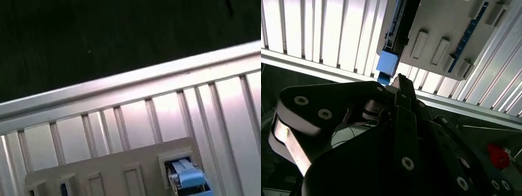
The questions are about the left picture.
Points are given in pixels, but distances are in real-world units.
Query: Estimate the distance that separates the spot at 8,118 and the spot at 239,31. Roughly is fine. Use a full sentence.
Result: The actual distance between the spot at 8,118 and the spot at 239,31 is close to 1.04m.
Query: Guess how far the spot at 96,158 is from the lens. Roughly is fine. Use a full sentence.
Result: The spot at 96,158 sits 0.36m from the camera.
Query: From where the camera stands, is the spot at 8,118 or the spot at 32,62 closer? Use a full sentence.
Result: Between the spot at 8,118 and the spot at 32,62, the one more in the foreground is the spot at 8,118.
